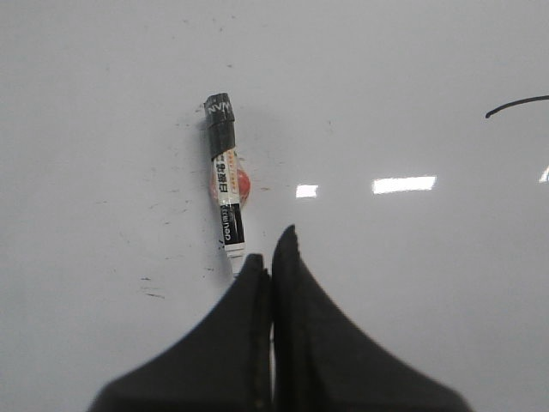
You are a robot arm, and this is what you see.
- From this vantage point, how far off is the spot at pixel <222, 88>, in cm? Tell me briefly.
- The distance from the camera to the spot at pixel <222, 88> is 33.5 cm.
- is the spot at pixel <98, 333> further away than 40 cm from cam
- no
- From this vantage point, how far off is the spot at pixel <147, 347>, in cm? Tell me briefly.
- Relative to the camera, the spot at pixel <147, 347> sits at a depth of 31.8 cm.
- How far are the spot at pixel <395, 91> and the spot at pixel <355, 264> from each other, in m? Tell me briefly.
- The spot at pixel <395, 91> and the spot at pixel <355, 264> are 0.141 m apart.
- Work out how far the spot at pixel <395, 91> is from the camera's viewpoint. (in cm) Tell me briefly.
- From the viewpoint of this photo, the spot at pixel <395, 91> is 33.6 cm away.
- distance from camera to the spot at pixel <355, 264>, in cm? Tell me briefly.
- The spot at pixel <355, 264> sits 32.4 cm from the camera.
